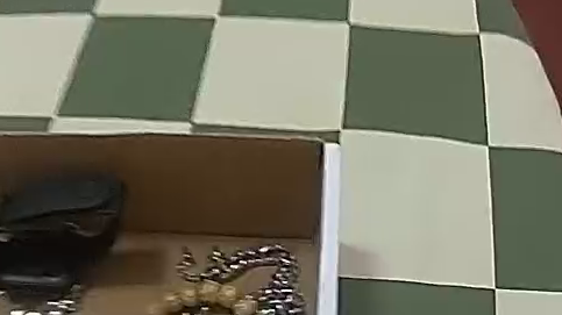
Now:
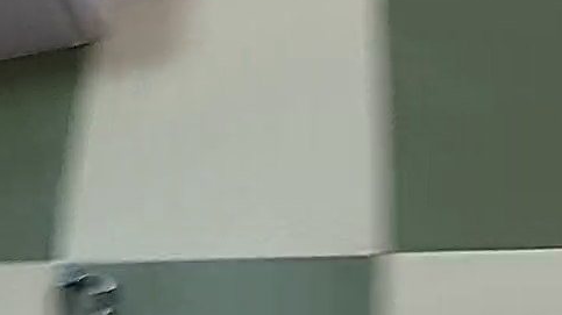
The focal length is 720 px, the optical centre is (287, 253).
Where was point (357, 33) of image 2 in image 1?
out of view
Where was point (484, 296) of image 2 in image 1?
out of view
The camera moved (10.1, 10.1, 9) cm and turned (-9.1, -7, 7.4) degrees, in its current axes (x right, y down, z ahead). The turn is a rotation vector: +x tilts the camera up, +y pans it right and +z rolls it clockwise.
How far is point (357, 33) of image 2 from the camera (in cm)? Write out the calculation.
In image 1: out of view, so can't triangulate
Depth ≈ 16.6 cm
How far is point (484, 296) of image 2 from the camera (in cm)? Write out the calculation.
In image 1: out of view, so can't triangulate
Depth ≈ 14.1 cm
